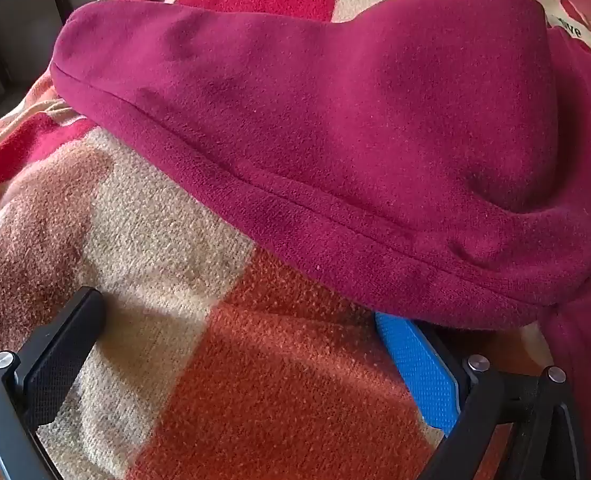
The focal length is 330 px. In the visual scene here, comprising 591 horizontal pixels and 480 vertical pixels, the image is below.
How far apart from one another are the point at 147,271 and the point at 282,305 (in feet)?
0.149

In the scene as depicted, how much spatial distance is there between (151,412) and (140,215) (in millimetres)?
68

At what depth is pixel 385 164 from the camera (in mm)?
109

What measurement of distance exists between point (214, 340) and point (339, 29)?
15.4cm

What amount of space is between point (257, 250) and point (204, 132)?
0.053 metres

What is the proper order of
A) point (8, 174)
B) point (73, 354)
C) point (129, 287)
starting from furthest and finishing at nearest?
1. point (8, 174)
2. point (129, 287)
3. point (73, 354)

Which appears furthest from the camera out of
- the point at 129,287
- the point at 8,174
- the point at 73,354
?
the point at 8,174

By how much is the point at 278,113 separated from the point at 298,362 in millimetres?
102

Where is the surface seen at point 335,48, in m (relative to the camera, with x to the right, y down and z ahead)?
(0.023, -0.092, 0.140)

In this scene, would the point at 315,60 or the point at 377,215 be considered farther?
the point at 315,60

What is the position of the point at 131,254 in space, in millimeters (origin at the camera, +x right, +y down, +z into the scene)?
(-55, 6, 101)

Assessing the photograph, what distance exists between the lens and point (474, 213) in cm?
9.3

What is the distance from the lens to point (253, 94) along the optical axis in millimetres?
141

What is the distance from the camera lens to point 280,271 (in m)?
0.106

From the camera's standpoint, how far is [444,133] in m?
0.100

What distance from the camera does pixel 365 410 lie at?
9.0cm

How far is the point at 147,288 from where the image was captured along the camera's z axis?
0.098 meters

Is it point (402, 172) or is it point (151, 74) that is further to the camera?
point (151, 74)

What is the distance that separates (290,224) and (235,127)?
0.174ft

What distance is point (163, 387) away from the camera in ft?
0.286

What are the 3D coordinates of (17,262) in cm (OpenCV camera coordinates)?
(-10.4, 1.2, 9.1)

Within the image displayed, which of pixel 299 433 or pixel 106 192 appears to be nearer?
pixel 299 433

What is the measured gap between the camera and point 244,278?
0.104 meters
